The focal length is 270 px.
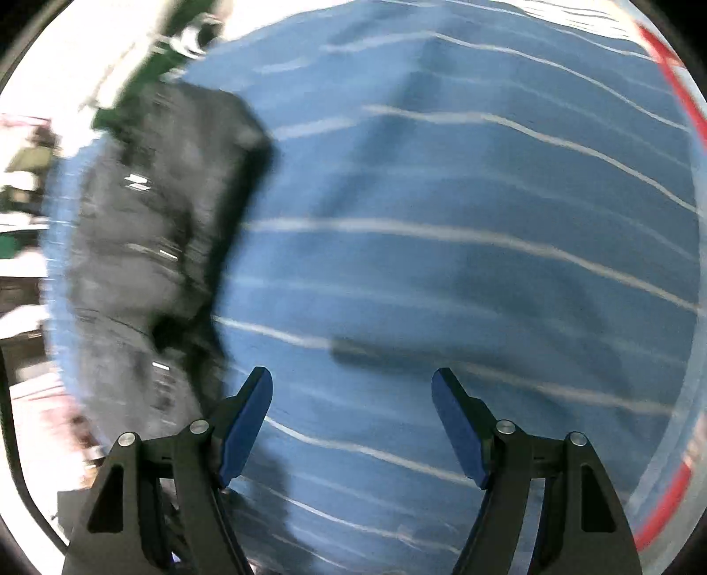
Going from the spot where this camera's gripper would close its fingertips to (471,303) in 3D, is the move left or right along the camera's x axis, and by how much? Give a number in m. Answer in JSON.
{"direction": "right", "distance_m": 0.069}

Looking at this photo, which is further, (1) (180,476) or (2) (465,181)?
(2) (465,181)

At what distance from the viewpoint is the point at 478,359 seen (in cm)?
14.9

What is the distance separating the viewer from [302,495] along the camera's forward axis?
0.202 metres

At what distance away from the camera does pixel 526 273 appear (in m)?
0.135

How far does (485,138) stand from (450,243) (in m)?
0.073

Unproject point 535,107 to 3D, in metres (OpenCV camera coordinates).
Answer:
(0.122, -0.127, 0.114)

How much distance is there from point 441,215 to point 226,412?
0.479ft

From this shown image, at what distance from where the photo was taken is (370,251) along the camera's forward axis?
0.164m

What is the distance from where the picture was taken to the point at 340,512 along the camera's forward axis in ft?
0.629

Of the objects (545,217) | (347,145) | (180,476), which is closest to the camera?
(180,476)

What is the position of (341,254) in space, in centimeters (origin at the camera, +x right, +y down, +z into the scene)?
(-0.6, -2.8, 16.9)

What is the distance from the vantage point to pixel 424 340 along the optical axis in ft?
0.523

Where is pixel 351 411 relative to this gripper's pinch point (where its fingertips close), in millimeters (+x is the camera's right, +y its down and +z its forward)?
(-1, 41, 48)

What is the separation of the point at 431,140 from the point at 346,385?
168mm

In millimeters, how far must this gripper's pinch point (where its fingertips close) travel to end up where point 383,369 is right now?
44

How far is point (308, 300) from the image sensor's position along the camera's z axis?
0.587 feet

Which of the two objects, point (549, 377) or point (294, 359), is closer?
point (549, 377)

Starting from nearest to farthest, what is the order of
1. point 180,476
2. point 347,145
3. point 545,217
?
point 180,476 → point 545,217 → point 347,145

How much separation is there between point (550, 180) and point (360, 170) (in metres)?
0.121

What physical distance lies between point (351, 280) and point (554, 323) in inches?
5.12

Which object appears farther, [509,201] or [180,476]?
[509,201]

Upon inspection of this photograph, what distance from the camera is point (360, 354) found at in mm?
172

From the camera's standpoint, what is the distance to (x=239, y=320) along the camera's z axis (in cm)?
19.9

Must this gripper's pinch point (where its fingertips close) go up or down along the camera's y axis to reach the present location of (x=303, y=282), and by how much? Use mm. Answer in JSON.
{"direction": "up", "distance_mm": 48}

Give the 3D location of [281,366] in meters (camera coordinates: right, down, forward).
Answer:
(-0.051, 0.049, 0.191)

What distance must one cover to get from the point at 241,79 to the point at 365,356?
26.4cm
